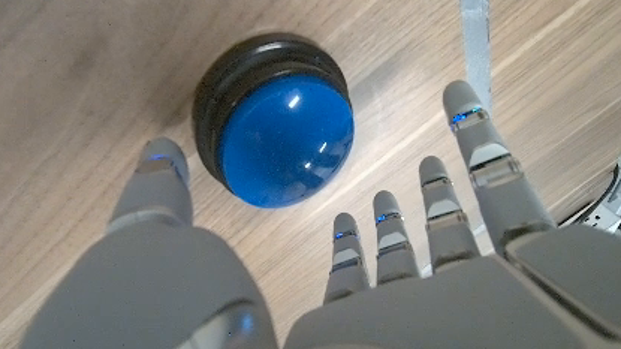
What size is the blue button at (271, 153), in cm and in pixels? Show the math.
Physical size ~ 6.8 cm
Edge pixels: (234, 192), (335, 90)
Size in pixels = sqrt((335 - 234)**2 + (192 - 90)**2) = 144 px
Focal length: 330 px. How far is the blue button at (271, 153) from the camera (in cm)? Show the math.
Depth = focal length * physical size / size in pixels = 330 * 6.8 / 144 = 15.6 cm
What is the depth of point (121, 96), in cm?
15.0
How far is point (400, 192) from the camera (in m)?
0.300
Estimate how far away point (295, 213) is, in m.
0.257
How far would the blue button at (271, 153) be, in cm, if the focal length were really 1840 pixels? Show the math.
Depth = focal length * physical size / size in pixels = 1840 * 6.8 / 144 = 86.9 cm
